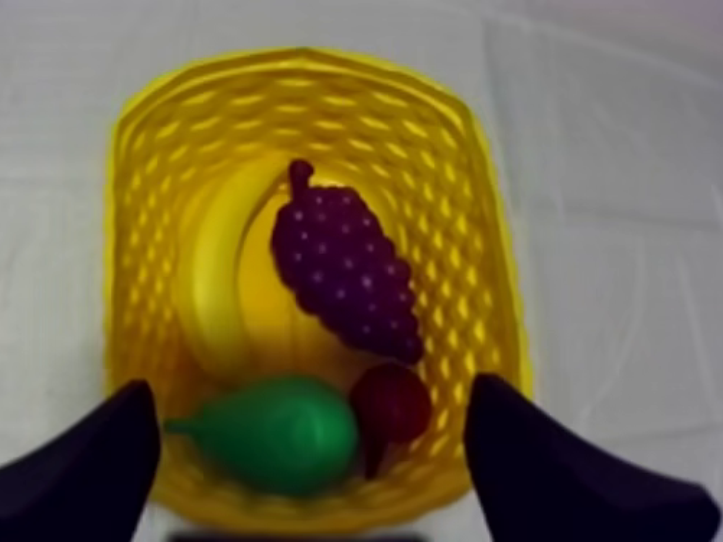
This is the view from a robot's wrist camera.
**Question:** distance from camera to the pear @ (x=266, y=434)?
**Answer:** Somewhere near 8.9 inches.

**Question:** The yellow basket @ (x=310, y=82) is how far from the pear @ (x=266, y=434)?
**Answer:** Looks like 6.8 inches.

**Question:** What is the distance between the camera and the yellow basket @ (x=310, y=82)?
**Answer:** It's roughly 10.9 inches from the lens.

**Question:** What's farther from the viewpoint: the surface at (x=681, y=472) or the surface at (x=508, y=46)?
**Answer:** The surface at (x=508, y=46) is deeper.

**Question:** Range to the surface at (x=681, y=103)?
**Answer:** Estimated at 18.3 inches.

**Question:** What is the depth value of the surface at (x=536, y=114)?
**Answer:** Roughly 16.1 inches from the viewpoint.

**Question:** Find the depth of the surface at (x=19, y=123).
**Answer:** About 12.5 inches from the camera.

